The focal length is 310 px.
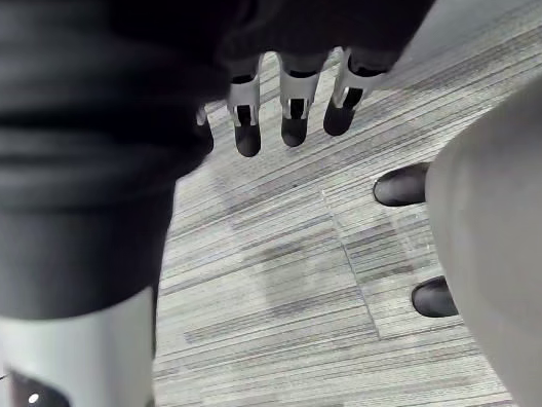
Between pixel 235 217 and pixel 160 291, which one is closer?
pixel 235 217

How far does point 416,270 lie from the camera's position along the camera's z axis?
24.27 inches

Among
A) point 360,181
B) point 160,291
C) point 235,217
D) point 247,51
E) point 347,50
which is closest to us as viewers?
point 247,51

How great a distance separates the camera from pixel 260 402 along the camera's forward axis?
29.49 inches

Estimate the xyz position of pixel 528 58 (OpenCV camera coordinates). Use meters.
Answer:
(0.445, -0.252, 0.548)

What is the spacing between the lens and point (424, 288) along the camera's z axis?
607 millimetres

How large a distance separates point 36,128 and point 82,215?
0.01 m

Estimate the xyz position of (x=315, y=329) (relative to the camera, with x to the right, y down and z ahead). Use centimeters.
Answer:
(9.9, 28.0, 69.0)

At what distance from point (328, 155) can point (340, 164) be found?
0.103 ft

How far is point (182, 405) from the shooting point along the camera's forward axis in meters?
0.83

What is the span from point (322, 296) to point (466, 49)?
0.55 metres

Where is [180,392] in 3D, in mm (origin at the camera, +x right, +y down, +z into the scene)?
(-248, 515, 831)

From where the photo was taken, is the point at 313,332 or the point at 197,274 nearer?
the point at 313,332

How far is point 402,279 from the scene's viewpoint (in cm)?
62.5

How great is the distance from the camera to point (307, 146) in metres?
0.68

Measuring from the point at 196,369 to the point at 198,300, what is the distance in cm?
18.9

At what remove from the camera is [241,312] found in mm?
750

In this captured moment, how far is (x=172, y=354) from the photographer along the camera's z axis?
32.67 inches

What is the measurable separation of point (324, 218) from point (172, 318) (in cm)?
49.4

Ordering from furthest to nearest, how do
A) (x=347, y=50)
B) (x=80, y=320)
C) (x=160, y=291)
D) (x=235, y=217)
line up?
1. (x=160, y=291)
2. (x=235, y=217)
3. (x=347, y=50)
4. (x=80, y=320)

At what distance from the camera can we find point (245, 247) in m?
0.74

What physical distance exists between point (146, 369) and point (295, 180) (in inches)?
25.16

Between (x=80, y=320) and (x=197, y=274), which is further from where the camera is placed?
(x=197, y=274)
